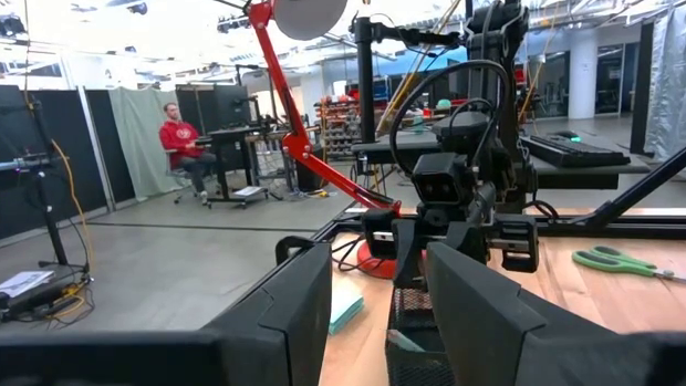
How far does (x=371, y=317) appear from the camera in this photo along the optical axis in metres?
0.493

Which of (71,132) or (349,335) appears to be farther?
(71,132)

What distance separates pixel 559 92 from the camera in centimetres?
486.1

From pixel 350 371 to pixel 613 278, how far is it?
16.03 inches

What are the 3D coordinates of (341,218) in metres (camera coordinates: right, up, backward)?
(-0.004, -0.063, -0.879)

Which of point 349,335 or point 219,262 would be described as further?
point 219,262

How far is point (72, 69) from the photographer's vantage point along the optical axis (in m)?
4.529

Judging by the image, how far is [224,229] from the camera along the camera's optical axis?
11.853ft

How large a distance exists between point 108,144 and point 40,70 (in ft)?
3.735

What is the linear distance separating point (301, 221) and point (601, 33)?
4.492 metres

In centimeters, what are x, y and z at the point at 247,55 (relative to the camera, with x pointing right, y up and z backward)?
(-143.3, 205.4, -538.0)

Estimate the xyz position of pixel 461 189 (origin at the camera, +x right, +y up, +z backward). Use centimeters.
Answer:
(10.6, 0.3, -31.9)

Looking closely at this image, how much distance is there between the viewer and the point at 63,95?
407.5 centimetres

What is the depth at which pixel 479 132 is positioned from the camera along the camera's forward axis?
35.5 cm

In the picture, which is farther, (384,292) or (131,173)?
(131,173)

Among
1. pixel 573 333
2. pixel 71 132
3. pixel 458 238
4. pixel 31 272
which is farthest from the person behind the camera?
pixel 71 132

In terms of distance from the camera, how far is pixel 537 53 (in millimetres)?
4865

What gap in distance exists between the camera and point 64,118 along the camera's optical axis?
161.21 inches

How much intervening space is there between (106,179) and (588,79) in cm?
640.6

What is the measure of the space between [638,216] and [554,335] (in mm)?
812

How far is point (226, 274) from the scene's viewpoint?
262.6 centimetres

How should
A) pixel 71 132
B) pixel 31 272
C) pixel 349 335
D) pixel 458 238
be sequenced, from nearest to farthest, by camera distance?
pixel 458 238
pixel 349 335
pixel 31 272
pixel 71 132

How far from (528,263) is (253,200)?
14.674 ft
